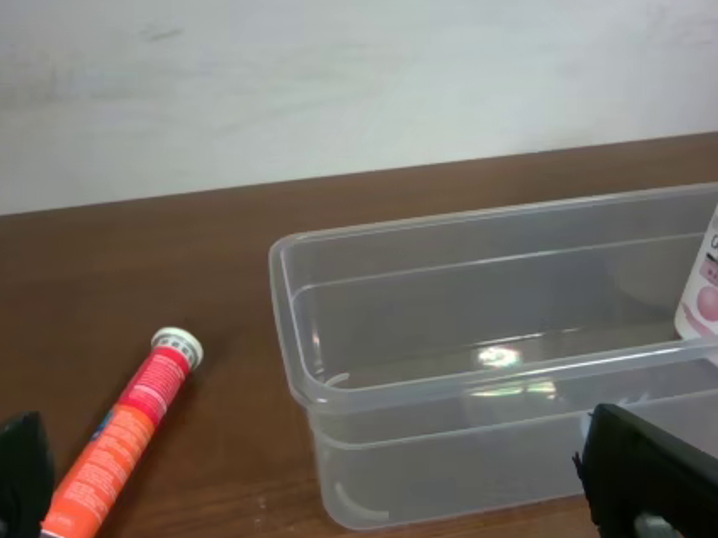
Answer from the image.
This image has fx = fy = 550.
Q: Is the orange tube at (92, 484) offset to the right relative to the end effector? Return a boolean.
A: false
Q: Should the container at (474, 323) go down or up in the frame in order to reach the orange tube at (92, 484)?
A: down
Q: Toward which side of the frame must the container at (474, 323) be moved to get to the orange tube at (92, 484)? Say left or right.
A: left
Q: Would the gripper fingertips overshoot the container at (474, 323) given a forward move of 3.9 inches? Return a boolean.
A: false
